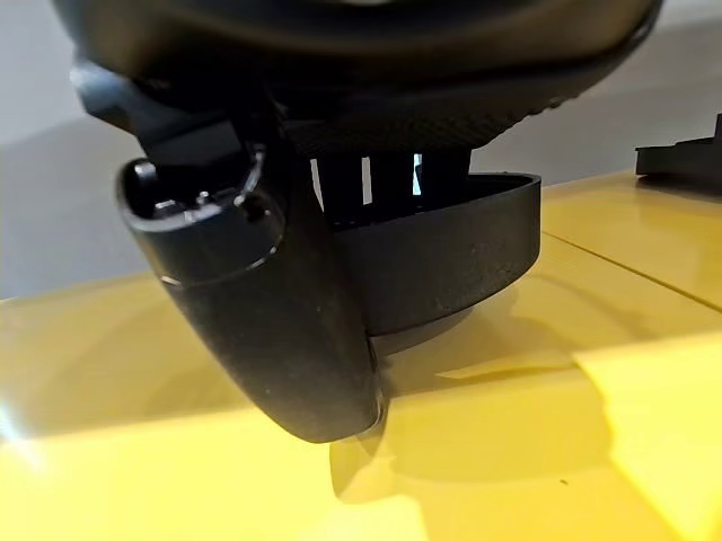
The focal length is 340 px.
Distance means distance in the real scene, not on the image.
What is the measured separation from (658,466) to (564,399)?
0.03 meters

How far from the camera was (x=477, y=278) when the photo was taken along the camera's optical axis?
0.08m

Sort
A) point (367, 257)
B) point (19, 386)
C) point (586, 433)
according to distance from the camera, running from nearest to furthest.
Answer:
point (367, 257) → point (586, 433) → point (19, 386)

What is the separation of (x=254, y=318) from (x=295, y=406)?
2.3 cm

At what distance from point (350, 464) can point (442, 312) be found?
5.4 centimetres

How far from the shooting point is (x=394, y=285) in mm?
76

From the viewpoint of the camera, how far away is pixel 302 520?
8.8 cm

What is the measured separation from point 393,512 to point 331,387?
47mm

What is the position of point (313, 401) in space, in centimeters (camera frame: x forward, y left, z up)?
(6.6, 0.9, -2.3)

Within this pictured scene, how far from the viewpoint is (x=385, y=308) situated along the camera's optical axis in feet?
0.25

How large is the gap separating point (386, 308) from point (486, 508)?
0.190 feet

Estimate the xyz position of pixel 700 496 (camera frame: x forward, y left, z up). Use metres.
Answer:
(0.077, -0.079, -0.050)

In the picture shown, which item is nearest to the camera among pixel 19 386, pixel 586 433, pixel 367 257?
pixel 367 257

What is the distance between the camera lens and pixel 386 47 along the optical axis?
4.3cm

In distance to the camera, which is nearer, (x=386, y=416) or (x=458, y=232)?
(x=458, y=232)

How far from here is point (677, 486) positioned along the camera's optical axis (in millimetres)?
81

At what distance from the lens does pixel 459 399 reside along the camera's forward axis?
116mm

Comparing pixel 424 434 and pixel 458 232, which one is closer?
pixel 458 232

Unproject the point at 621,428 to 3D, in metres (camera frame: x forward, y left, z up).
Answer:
(0.098, -0.075, -0.042)

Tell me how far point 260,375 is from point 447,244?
0.159 ft

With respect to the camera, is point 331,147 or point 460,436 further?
point 460,436

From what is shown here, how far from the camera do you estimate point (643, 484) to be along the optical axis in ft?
0.27

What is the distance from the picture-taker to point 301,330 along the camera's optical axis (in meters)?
0.06
